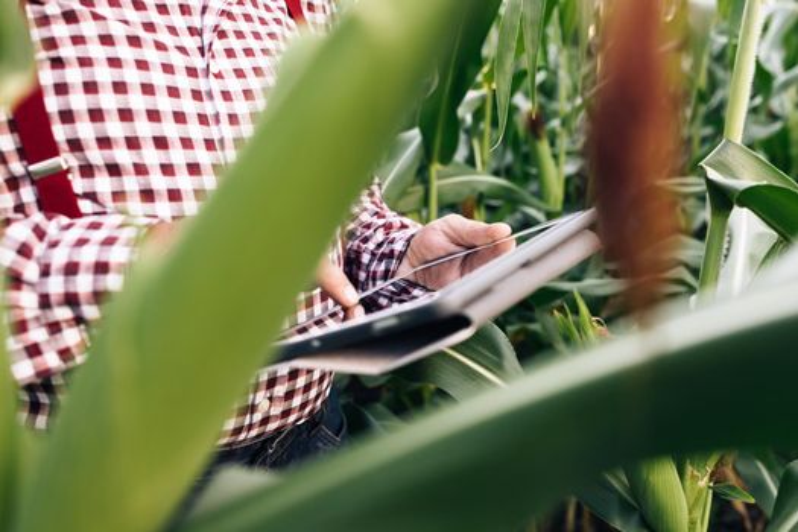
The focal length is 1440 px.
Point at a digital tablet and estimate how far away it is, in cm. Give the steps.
Position in the image: (447, 307)
Edge pixels: (280, 362), (596, 237)
Span in the image = √((596 - 280)² + (362 - 237)²) = 340 px
Actual span ≈ 21.3 cm
Distance = focal length · actual span / span in the image = 1440 · 21.3 / 340 = 90.2 cm
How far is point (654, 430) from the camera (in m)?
0.81
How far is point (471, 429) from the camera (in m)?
0.81
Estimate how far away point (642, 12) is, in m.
0.73
